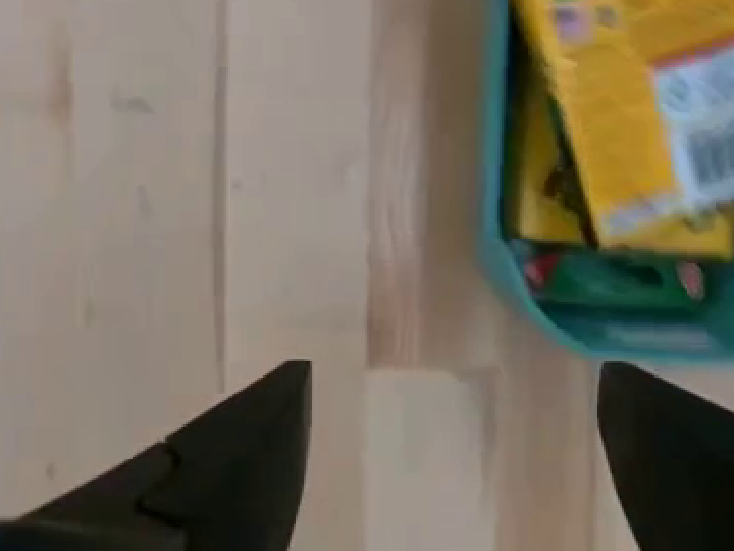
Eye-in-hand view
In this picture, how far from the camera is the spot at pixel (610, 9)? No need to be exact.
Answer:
17cm.
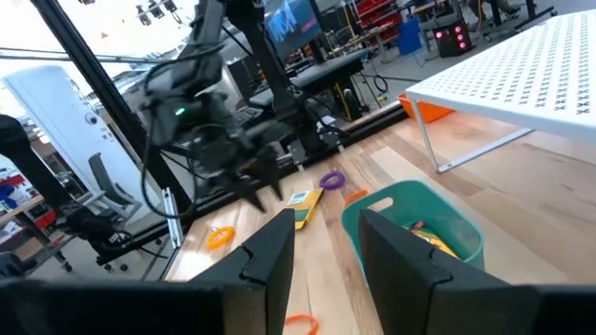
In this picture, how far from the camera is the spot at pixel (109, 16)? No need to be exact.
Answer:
372cm.
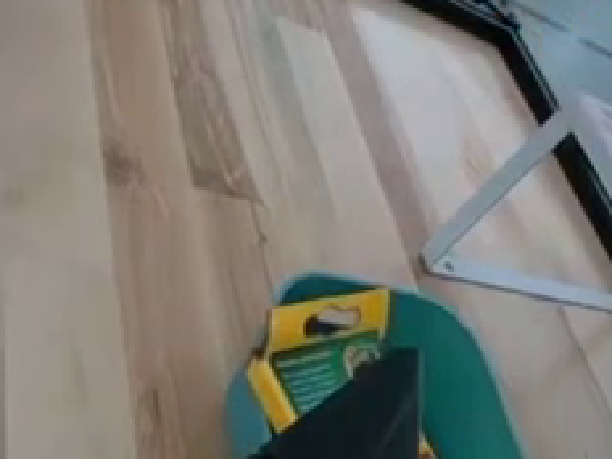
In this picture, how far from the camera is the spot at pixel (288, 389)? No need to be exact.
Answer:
31cm.
